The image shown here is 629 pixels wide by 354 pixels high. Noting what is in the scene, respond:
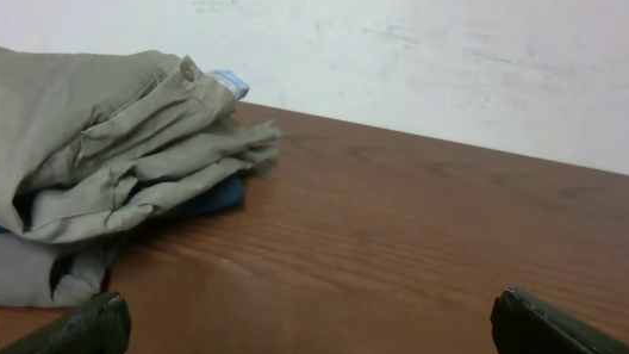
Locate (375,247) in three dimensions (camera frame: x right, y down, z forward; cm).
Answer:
(5.9, 6.8, 37.5)

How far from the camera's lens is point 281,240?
1.178ft

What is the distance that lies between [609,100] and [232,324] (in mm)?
638

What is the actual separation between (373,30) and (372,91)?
9.0 centimetres

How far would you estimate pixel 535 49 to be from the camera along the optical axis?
0.56m

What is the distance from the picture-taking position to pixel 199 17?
560mm

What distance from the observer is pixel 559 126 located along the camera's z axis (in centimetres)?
61.3

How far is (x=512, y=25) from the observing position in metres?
0.54

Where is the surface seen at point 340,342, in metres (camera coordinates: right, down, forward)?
(0.019, 0.120, 0.281)

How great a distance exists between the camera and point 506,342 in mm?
91

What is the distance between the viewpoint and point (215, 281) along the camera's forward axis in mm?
305

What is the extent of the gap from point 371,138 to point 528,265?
273mm

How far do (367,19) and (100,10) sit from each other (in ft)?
1.28

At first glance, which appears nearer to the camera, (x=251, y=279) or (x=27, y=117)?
(x=27, y=117)

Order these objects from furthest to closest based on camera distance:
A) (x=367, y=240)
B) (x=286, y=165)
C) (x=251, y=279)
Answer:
(x=286, y=165), (x=367, y=240), (x=251, y=279)

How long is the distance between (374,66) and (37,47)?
52.4 centimetres

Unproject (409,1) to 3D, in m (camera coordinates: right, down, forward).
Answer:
(0.132, -0.244, 0.536)

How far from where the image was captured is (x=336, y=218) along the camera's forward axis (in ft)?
1.32

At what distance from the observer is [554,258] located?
1.357ft

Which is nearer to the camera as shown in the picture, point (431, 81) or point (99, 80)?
point (99, 80)

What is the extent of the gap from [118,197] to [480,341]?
11.32 inches

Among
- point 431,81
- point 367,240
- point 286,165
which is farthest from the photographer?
point 431,81

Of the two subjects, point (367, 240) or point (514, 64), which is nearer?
point (367, 240)
